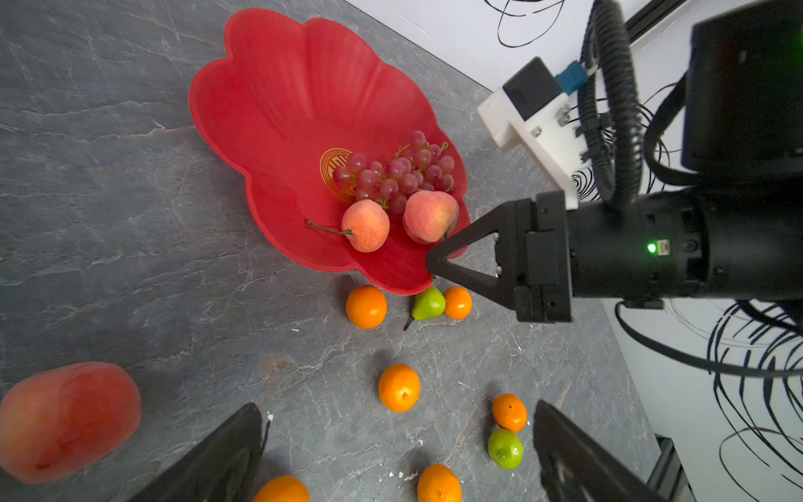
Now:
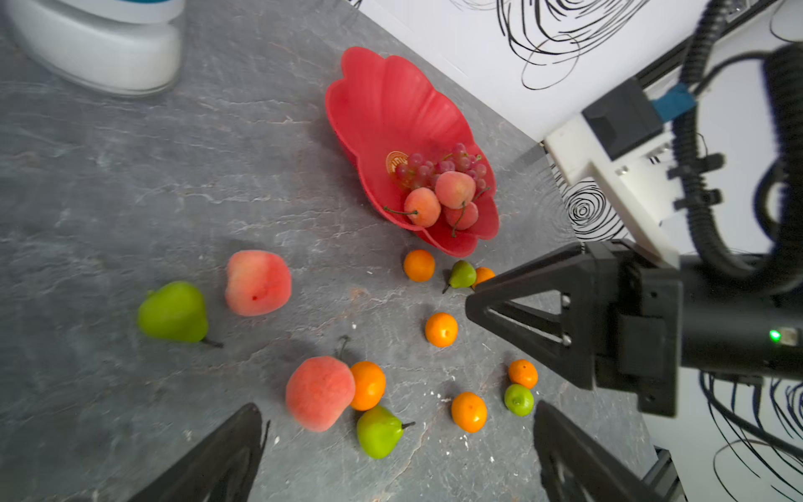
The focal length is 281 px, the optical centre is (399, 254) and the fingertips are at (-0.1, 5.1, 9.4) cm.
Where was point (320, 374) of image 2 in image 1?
out of view
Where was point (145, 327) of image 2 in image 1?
out of view
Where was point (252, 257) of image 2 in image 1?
[30, 400]
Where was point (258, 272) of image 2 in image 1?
[41, 424]
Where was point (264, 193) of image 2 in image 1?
[110, 250]
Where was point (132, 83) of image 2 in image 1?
out of view
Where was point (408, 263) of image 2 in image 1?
[351, 306]
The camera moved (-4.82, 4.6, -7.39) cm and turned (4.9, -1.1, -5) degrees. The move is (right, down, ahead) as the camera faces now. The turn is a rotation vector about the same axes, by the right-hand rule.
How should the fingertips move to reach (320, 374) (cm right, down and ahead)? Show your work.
Match in image 1: out of view, so can't triangulate
Depth ≈ 17.9 cm
Right of the camera ≈ -5.0 cm
Down from the camera ≈ 7.1 cm
Offset = (right, down, depth) - fingertips = (-5.0, 7.1, 17.9) - (-0.1, 5.1, 9.4) = (-4.9, 2.0, 8.5) cm
Between the fingers? no
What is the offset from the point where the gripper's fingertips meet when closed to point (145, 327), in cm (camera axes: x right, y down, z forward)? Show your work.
Match in image 1: out of view, so can't triangulate
Depth ≈ 14.9 cm
Right of the camera ≈ -13.5 cm
Down from the camera ≈ 3.6 cm
Offset = (right, down, depth) - fingertips = (-13.5, 3.6, 14.9) - (-0.1, 5.1, 9.4) = (-13.4, -1.5, 5.5) cm
Between the fingers? no
